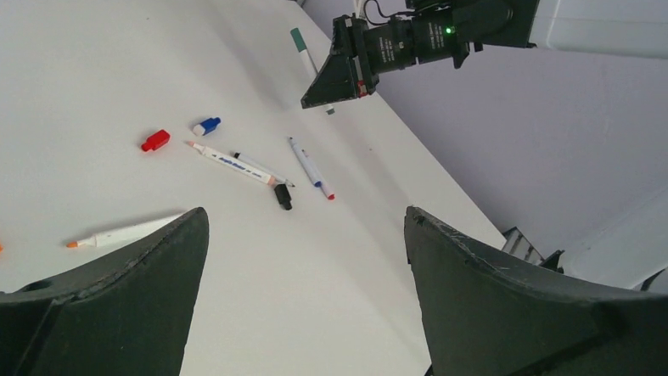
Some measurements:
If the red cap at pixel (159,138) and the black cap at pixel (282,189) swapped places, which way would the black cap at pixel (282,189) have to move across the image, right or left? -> Left.
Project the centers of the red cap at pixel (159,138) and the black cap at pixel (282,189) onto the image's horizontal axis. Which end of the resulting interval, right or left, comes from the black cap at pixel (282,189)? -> Right.
